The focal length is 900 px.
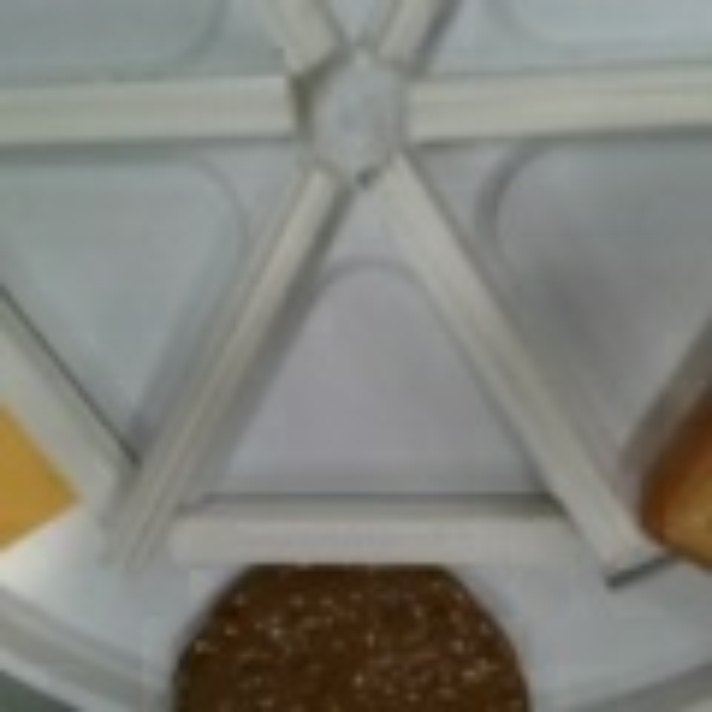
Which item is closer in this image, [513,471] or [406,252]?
[406,252]

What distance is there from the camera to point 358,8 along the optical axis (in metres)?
0.14

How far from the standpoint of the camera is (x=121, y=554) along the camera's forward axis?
6.53 inches

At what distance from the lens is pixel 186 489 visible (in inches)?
6.64

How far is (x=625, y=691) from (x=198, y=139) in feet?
0.45

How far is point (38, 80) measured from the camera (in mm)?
151

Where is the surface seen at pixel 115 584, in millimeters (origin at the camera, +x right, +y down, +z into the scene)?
(-57, 42, 190)

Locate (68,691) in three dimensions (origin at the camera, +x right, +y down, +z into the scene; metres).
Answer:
(-0.066, 0.064, 0.190)

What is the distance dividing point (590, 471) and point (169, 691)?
103 millimetres

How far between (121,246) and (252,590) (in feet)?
0.24

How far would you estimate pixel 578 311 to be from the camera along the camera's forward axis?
161 mm

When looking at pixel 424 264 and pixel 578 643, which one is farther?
pixel 578 643

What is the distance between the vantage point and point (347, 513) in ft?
0.57

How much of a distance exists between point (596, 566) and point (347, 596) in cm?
5.0

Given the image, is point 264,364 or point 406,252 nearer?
point 406,252

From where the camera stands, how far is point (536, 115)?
0.440 feet

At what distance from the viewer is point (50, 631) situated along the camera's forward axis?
0.634 feet

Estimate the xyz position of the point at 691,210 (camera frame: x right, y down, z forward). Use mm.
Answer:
(52, -29, 154)

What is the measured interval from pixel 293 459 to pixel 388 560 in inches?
1.06

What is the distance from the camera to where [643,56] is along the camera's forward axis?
141 mm

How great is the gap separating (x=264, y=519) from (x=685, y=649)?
0.09 m
